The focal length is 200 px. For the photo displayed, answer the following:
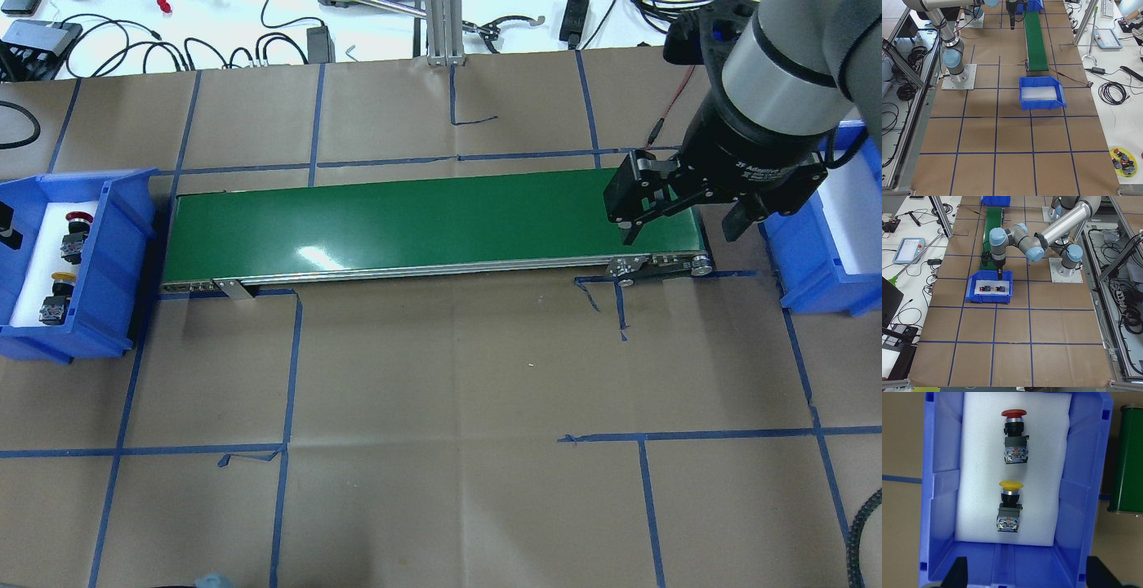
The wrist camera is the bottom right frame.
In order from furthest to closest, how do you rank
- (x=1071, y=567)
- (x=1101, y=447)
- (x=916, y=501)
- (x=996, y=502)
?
(x=916, y=501)
(x=996, y=502)
(x=1071, y=567)
(x=1101, y=447)

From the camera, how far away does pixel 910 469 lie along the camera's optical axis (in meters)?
0.35

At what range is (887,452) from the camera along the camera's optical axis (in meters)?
0.34

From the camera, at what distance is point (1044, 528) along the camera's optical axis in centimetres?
33.9

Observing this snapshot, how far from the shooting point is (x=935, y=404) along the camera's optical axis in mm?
211

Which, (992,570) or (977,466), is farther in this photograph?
(977,466)

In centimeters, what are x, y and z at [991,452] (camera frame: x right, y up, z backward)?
(-3.4, 6.2, -32.0)

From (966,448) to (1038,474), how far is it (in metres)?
0.12

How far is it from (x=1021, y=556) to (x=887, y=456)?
28.8 centimetres

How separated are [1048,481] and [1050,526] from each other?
7.9 cm

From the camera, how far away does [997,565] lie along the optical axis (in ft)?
0.92

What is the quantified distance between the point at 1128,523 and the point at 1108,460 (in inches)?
5.13

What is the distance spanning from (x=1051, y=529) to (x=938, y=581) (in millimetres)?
192

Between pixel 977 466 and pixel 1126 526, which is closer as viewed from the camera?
pixel 977 466

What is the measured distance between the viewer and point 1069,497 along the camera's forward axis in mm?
284

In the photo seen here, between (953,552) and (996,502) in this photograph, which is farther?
(996,502)

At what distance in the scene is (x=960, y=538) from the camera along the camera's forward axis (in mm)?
335

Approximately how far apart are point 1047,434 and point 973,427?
0.394ft

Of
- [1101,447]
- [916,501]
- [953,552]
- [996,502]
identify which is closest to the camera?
[1101,447]

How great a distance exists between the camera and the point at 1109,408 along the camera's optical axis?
21.1cm

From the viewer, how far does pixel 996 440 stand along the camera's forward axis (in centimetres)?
31.7

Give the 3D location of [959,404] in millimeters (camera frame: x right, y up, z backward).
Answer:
(-79, 126, -290)

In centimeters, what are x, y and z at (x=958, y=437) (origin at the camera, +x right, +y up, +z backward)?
(-8.4, 8.1, -30.4)
